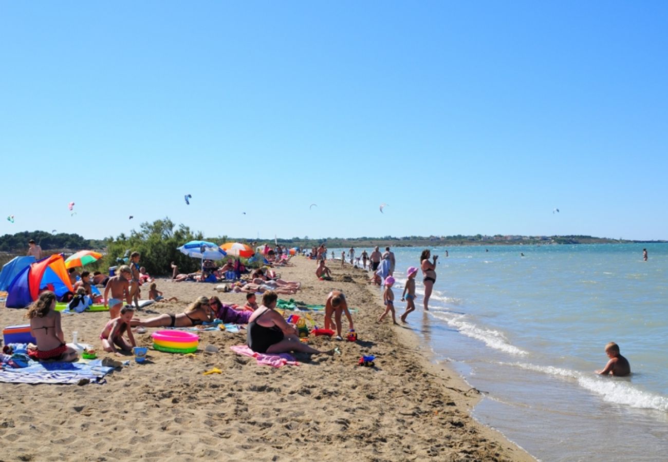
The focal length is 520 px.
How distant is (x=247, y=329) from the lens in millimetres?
7109

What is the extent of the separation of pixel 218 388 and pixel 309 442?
1.51 m

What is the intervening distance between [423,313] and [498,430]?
8.23 metres

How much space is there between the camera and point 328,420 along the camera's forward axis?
4.71m

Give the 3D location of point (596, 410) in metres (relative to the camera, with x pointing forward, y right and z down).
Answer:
(5.75, 2.88, 1.97)

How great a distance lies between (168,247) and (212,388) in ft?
56.3

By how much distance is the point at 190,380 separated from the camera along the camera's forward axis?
555 cm

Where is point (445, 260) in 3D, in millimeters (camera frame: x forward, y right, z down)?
(57625, 12277, 3189)

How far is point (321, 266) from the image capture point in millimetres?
21641

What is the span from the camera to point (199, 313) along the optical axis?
8797 mm

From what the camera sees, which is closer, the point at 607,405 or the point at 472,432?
the point at 472,432

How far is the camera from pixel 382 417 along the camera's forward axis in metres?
4.95

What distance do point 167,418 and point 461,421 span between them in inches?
108

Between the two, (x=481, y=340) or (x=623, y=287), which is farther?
(x=623, y=287)

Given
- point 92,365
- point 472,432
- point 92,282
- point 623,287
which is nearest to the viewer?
point 472,432

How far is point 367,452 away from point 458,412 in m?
1.71

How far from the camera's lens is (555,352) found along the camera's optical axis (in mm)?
8766

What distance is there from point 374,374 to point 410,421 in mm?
1556

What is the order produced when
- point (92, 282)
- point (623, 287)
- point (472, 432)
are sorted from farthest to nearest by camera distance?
1. point (623, 287)
2. point (92, 282)
3. point (472, 432)

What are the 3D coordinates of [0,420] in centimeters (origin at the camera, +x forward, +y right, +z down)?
(399, -254, 144)

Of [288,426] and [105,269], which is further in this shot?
[105,269]

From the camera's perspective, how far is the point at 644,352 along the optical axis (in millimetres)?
8656

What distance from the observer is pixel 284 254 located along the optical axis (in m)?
43.3
